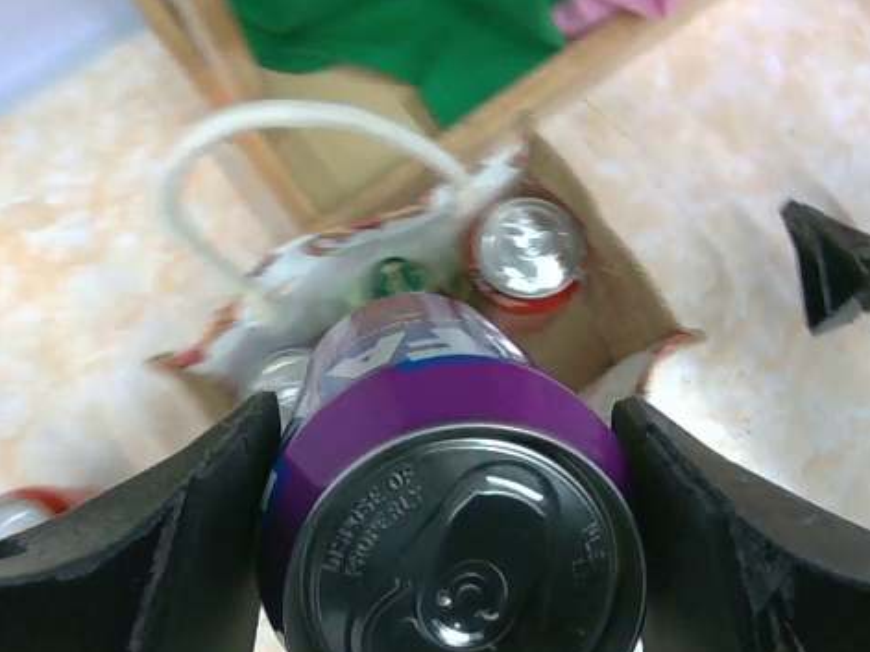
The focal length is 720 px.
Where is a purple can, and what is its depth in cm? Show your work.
Location: (453, 566)
Edge pixels: (273, 477), (643, 600)
Apparent size = sqrt((643 - 273)**2 + (600 - 477)**2) = 390 px
Physical size ~ 5.8 cm
Distance = focal length * physical size / apparent size = 720 * 5.8 / 390 = 10.7 cm
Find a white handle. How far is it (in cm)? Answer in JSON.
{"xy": [268, 113], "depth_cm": 25.1}
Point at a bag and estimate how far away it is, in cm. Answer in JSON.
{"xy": [601, 348], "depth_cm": 47.1}
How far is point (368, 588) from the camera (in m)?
0.10
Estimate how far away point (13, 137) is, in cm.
50.9
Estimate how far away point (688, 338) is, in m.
0.32
